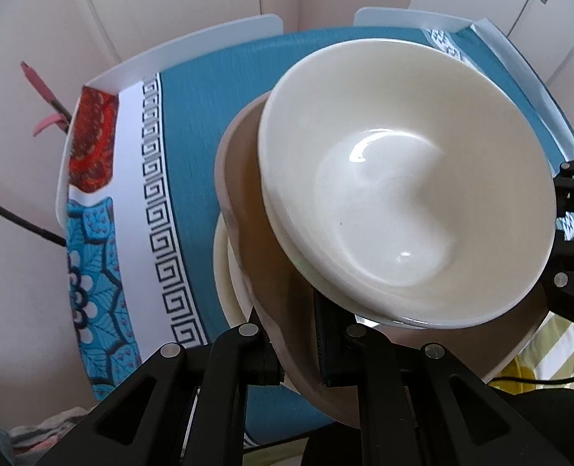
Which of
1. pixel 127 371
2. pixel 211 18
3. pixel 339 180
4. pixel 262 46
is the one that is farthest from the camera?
pixel 262 46

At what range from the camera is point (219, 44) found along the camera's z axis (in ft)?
0.810

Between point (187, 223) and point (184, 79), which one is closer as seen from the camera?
point (187, 223)

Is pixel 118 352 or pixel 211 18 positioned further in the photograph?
pixel 211 18

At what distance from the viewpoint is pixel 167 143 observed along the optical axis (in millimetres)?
216

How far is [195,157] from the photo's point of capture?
0.682 ft

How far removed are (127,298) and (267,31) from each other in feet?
1.089

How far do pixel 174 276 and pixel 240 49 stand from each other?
10.93 inches

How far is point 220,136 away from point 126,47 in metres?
0.186

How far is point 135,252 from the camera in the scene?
0.598 ft

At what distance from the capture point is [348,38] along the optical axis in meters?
0.261

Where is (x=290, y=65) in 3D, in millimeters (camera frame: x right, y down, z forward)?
(1, -190, 244)

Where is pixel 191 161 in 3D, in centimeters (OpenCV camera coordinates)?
(-8.5, -6.3, 20.7)

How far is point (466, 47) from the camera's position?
10.45 inches

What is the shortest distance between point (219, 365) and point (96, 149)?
0.280 m

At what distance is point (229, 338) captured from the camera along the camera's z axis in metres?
0.075

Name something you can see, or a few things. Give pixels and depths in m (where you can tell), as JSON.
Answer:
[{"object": "blue tablecloth", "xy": [202, 100], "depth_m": 0.232}, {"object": "cream plate", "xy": [227, 282]}, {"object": "tan plate", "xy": [258, 228]}]

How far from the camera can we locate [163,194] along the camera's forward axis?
0.199 meters
